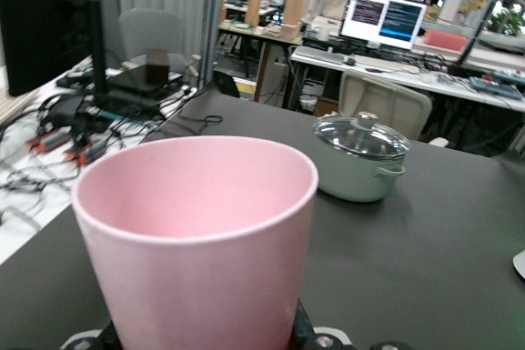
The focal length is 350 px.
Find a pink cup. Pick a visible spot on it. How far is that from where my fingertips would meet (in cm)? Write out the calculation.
Where the fingertips would meet: pixel (214, 324), depth ≈ 16.4 cm
Pink cup: pixel (194, 224), depth ≈ 13.9 cm
Forward = object depth - fingertip depth = 13.9 - 16.4 = -2.5 cm
Right of the fingertips ≈ -0.6 cm
Down from the fingertips ≈ -4.9 cm
Total distance = sqrt(forward^2 + right^2 + down^2) = sqrt((-2.5)^2 + (-0.6)^2 + (-4.9)^2) = 5.5 cm
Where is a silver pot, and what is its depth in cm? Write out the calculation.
Pixel: (358, 153)
Opposite edges: (354, 201), (365, 112)
Apparent size = sqrt((365 - 354)^2 + (201 - 112)^2) = 90 px
Real size ≈ 22.1 cm
Depth = focal length * real size / apparent size = 350 * 22.1 / 90 = 85.9 cm
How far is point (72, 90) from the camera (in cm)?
122.0
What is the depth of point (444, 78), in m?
2.419
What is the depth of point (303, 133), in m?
1.204
